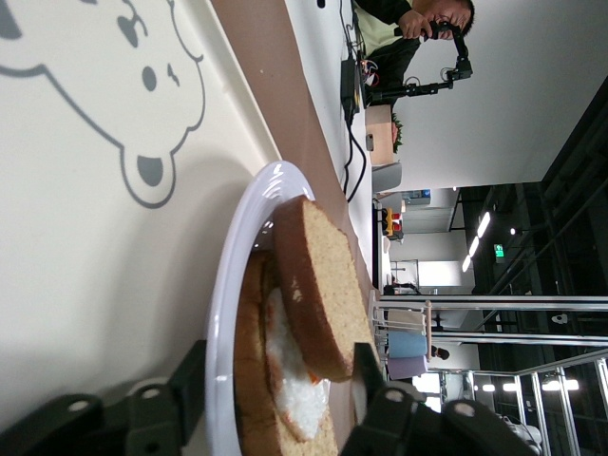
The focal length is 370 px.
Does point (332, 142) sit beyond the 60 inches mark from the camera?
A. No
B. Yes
A
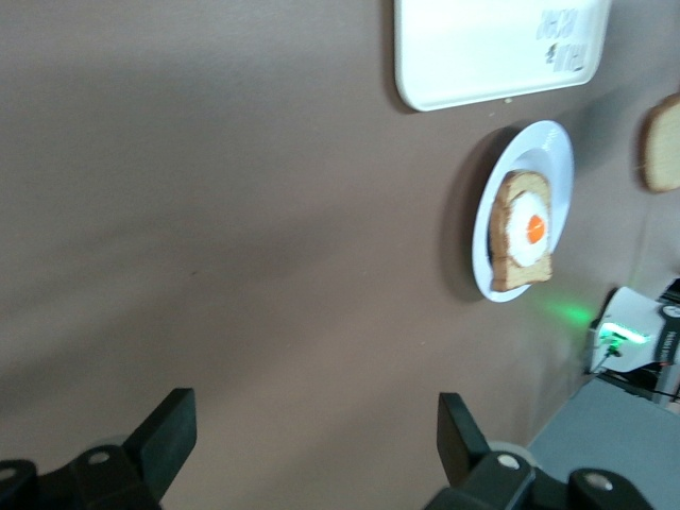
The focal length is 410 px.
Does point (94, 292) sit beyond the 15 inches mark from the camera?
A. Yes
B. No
B
